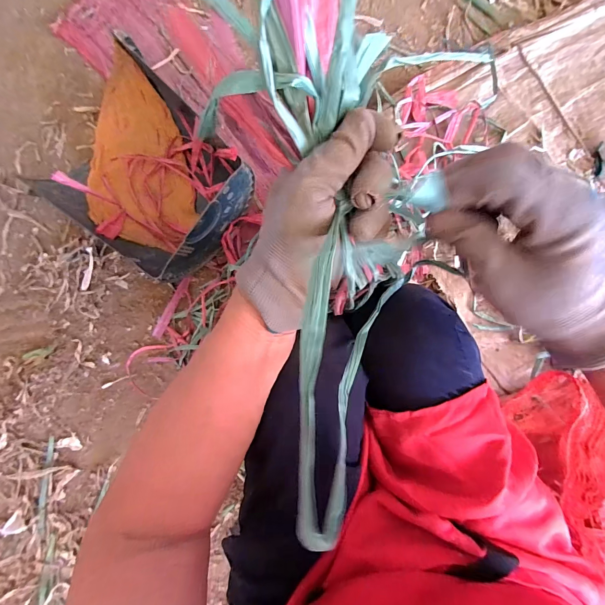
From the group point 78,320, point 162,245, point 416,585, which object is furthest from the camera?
point 78,320

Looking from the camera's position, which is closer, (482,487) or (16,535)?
(482,487)

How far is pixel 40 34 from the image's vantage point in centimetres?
77.4

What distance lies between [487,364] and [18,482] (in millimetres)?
1146

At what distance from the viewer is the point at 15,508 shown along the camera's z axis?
30.31 inches

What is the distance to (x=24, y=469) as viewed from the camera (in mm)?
767

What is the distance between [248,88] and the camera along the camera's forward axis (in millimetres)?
168

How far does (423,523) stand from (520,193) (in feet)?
0.937

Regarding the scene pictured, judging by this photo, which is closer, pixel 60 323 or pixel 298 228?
pixel 298 228

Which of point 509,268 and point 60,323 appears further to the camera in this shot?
point 60,323

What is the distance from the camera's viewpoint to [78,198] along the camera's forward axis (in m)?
0.662

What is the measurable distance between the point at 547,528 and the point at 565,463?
0.933 ft

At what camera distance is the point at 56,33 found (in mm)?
766

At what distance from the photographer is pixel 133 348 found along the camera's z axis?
70.4 centimetres

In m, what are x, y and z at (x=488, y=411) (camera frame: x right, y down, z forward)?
(0.175, 0.102, 0.287)

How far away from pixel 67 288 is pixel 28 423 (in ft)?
1.166

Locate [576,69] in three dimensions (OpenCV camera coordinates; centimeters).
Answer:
(59.3, -50.3, 65.9)

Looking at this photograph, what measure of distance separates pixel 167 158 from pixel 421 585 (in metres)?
0.804

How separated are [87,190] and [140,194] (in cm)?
10.1

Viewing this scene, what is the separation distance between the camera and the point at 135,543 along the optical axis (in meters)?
0.188

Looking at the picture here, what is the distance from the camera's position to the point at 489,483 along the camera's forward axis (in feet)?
0.894

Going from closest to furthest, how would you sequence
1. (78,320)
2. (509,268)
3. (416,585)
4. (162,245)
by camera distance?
(509,268) → (416,585) → (162,245) → (78,320)

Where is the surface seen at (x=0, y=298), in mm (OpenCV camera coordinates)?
(-759, -9, 767)
